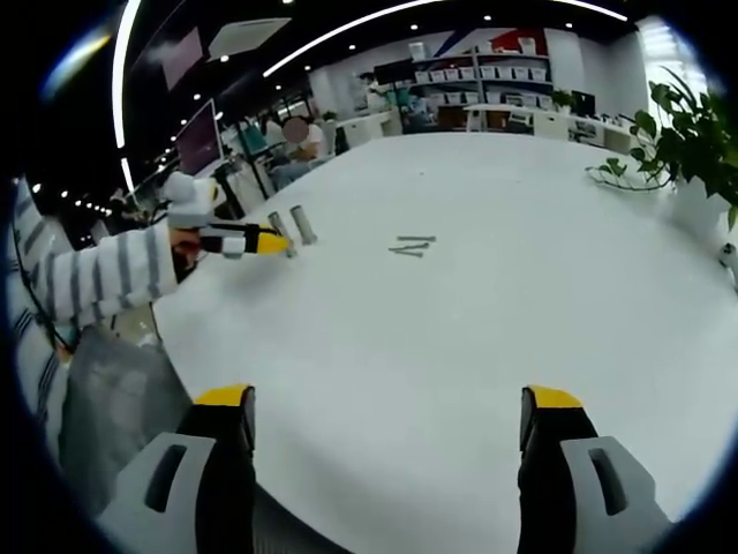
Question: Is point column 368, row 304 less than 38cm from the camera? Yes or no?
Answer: Yes.

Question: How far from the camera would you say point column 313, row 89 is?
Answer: Approximately 425.0cm.

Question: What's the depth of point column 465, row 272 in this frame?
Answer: Approximately 25.3cm.

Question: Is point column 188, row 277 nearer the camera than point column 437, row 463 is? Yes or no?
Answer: No.

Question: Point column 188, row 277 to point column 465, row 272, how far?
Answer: Approximately 57.3cm.

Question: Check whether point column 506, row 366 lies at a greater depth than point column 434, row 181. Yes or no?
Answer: No.

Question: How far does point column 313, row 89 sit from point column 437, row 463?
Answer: Approximately 640.7cm.

